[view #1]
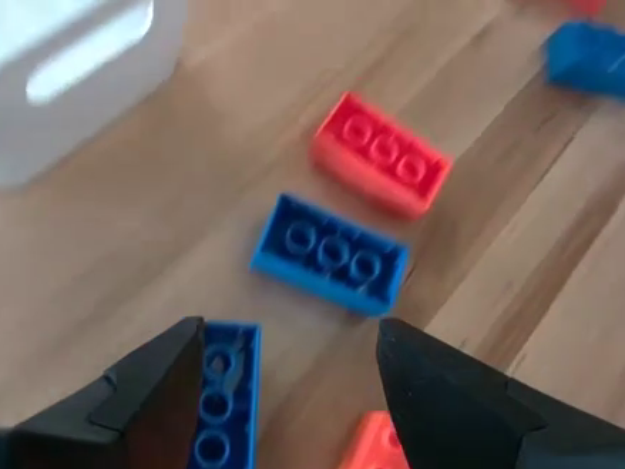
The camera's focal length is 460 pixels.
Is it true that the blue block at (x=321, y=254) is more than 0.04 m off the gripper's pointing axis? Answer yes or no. no
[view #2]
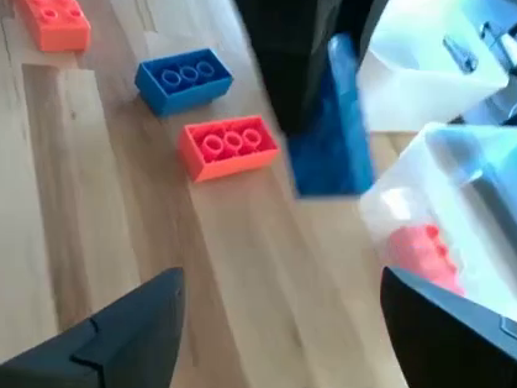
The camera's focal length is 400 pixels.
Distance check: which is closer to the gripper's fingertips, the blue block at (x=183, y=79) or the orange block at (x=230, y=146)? the orange block
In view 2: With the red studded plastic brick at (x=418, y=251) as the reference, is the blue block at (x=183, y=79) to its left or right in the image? left
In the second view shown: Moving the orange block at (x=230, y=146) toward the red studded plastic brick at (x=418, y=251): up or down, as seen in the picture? down
